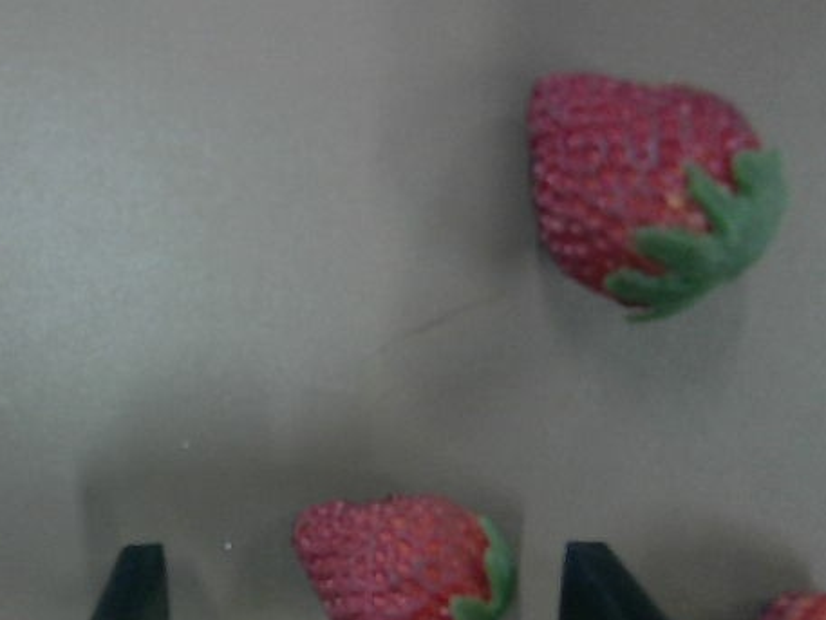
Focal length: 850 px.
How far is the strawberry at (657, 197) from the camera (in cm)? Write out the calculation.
Real size ≈ 3.2 cm
Opposite edges: (657, 85), (657, 317)
Size in the image = 317 − 85 = 232 px
Depth = focal length × real size ÷ size in the image = 850 × 3.2 ÷ 232 = 11.7 cm
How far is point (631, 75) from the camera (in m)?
0.132
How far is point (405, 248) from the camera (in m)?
0.138
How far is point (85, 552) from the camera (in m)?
0.152
